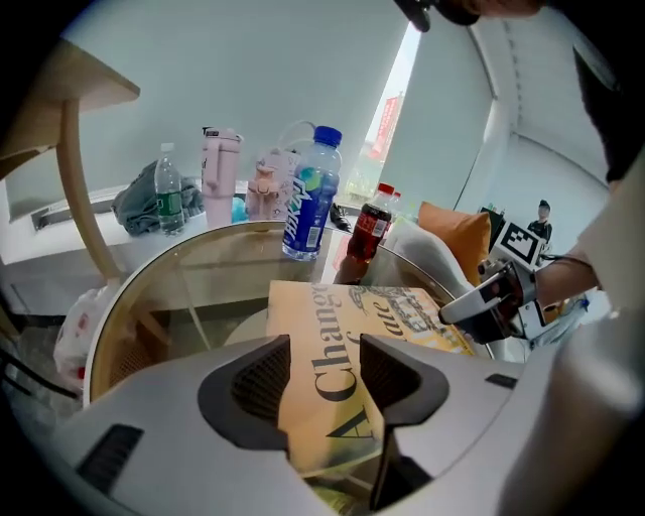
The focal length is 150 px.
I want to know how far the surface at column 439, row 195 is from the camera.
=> 1217 millimeters
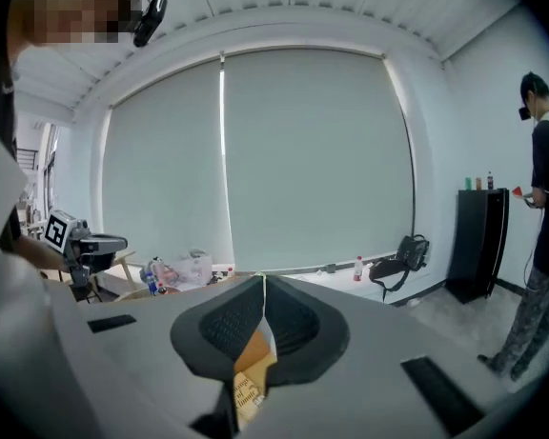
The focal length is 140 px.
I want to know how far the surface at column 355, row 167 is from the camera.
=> 1034 millimeters
